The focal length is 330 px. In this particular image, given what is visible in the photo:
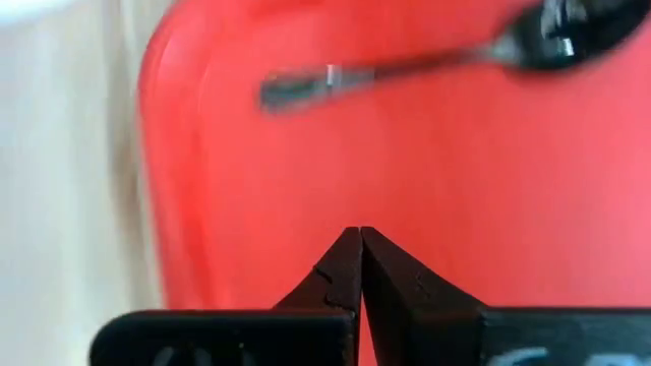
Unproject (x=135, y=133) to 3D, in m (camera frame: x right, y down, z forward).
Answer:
(-0.105, -0.027, 0.176)

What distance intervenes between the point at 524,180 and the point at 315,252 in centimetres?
10.4

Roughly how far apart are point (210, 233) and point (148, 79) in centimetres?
8.6

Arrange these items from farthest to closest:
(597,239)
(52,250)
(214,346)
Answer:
(52,250) > (597,239) > (214,346)

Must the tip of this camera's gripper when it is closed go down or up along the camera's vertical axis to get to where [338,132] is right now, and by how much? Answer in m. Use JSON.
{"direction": "up", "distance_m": 0.044}

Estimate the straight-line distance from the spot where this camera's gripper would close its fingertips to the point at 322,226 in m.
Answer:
0.053

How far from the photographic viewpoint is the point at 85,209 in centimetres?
17.3

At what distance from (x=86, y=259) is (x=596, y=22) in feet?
0.905

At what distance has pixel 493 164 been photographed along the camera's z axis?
155 millimetres

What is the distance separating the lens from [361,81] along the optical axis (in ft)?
0.544

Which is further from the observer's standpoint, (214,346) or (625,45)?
(625,45)

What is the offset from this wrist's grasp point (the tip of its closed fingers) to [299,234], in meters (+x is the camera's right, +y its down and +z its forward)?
(-0.026, 0.006, 0.051)

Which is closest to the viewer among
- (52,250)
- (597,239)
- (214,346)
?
(214,346)

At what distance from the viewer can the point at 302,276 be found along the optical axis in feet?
0.517

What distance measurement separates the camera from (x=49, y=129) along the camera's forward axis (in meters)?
0.181

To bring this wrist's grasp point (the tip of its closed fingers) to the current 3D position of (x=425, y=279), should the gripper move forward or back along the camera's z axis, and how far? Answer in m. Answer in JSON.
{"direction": "back", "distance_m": 0.040}

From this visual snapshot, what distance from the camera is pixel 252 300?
6.25 inches

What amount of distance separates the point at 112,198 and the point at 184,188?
0.139 feet

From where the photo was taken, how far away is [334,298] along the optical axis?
0.199ft

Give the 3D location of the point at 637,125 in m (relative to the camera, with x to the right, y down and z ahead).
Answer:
(0.141, -0.027, 0.151)

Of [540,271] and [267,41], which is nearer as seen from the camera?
[540,271]

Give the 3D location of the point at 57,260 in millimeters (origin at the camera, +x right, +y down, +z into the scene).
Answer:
(-145, 40, 172)

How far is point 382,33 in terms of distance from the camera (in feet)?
0.550

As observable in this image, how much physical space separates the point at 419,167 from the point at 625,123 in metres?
0.096

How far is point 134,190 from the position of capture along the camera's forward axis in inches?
6.77

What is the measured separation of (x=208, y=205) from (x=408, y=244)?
0.101 metres
